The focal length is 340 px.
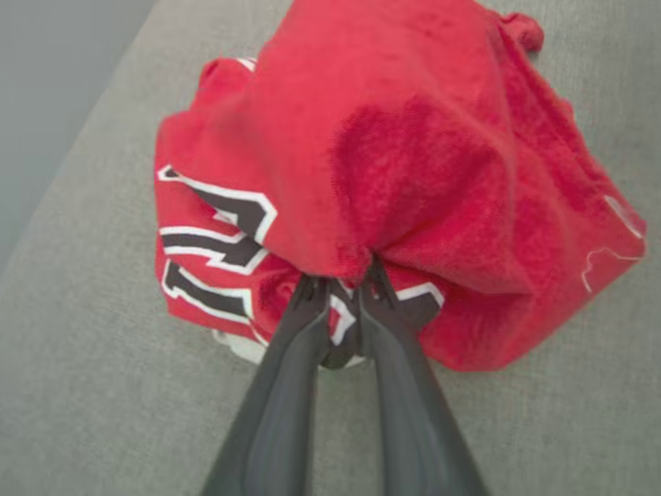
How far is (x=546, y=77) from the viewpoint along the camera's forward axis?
20.3 centimetres

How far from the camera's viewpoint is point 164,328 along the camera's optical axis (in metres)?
0.181

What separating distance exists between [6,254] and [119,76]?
0.540 ft

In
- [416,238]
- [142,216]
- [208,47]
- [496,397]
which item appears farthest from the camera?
[208,47]

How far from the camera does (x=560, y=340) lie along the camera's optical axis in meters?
0.157

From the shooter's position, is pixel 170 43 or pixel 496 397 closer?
pixel 496 397

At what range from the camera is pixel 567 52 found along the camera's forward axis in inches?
8.19

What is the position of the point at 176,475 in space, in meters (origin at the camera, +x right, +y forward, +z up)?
(-0.072, 0.157, -0.107)

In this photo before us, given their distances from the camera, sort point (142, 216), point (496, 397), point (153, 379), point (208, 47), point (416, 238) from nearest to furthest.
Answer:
1. point (416, 238)
2. point (496, 397)
3. point (153, 379)
4. point (142, 216)
5. point (208, 47)

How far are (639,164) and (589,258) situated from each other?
0.085 metres

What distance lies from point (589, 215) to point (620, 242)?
0.062ft

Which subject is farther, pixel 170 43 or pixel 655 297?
pixel 170 43

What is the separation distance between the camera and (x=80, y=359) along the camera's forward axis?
18.3cm

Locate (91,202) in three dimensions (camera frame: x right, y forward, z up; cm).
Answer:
(-16.3, 22.4, 3.1)

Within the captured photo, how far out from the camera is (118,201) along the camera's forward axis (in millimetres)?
218

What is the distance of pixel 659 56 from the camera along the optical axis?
204 millimetres

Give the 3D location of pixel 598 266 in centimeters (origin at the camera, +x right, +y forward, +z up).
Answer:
(12.1, 14.9, -0.8)

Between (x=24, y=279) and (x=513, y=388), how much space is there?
29.4cm

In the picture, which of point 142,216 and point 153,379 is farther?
point 142,216

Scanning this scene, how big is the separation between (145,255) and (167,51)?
0.183 meters

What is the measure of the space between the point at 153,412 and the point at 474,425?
154 mm

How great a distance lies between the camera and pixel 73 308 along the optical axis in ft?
0.643

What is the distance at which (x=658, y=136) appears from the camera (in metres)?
0.187
